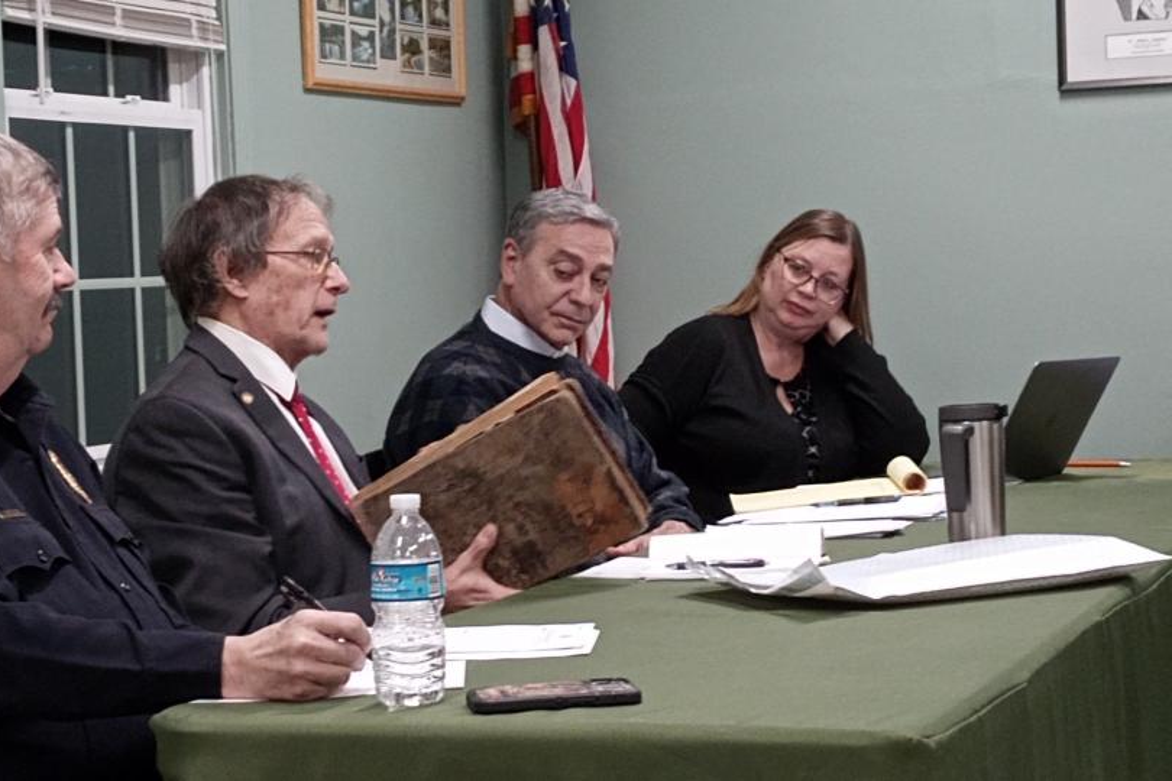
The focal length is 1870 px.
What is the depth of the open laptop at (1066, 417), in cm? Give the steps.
Edges: (1085, 357), (1022, 480)
True size ≈ 29.0 cm
Apparent size = √((1085 − 1022)² + (480 − 357)²) = 138 px
Distance = focal length × true size ÷ apparent size = 1870 × 29.0 ÷ 138 = 393.0 cm
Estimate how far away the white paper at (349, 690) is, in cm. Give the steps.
Edges: (193, 702), (465, 682)
True size ≈ 28.1 cm
Apparent size = √((465 − 193)² + (702 − 682)²) = 273 px
Distance = focal length × true size ÷ apparent size = 1870 × 28.1 ÷ 273 = 192.5 cm
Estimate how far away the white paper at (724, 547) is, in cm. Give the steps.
Edges: (649, 545), (824, 545)
True size ≈ 26.1 cm
Apparent size = 824 − 649 = 175 px
Distance = focal length × true size ÷ apparent size = 1870 × 26.1 ÷ 175 = 278.9 cm
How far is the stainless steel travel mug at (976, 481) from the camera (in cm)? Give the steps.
Edges: (972, 403), (972, 540)
True size ≈ 20.6 cm
Apparent size = 540 − 403 = 137 px
Distance = focal length × true size ÷ apparent size = 1870 × 20.6 ÷ 137 = 281.2 cm
